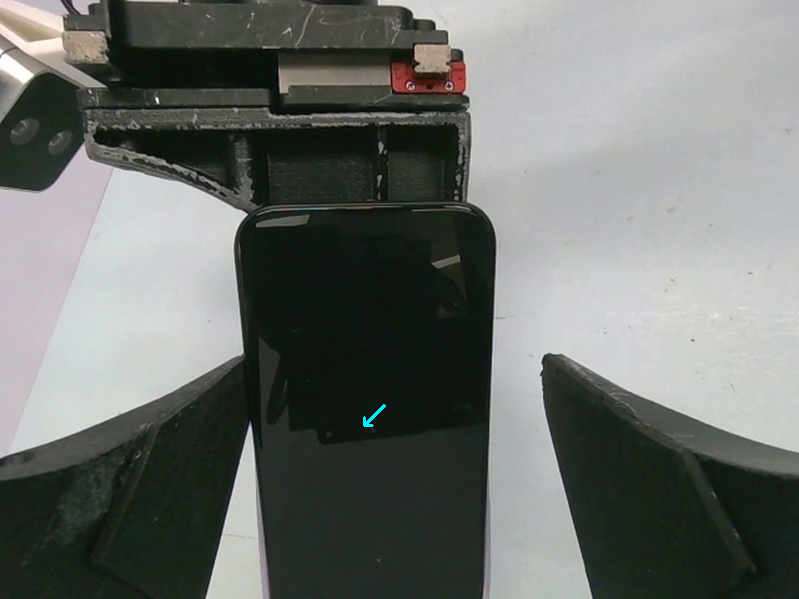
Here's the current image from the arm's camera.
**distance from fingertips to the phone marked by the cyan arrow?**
0.023m

